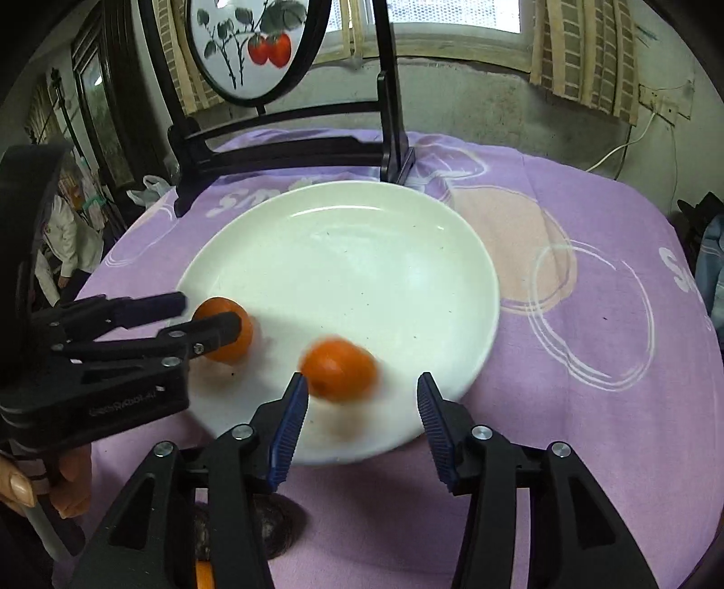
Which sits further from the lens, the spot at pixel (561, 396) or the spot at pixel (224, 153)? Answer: My answer is the spot at pixel (224, 153).
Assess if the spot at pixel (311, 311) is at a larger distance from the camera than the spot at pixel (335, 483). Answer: Yes.
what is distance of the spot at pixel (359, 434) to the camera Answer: 5.7 inches, roughly.
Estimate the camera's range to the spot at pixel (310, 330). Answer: About 7.9 inches from the camera.
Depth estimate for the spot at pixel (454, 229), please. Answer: 8.4 inches from the camera.
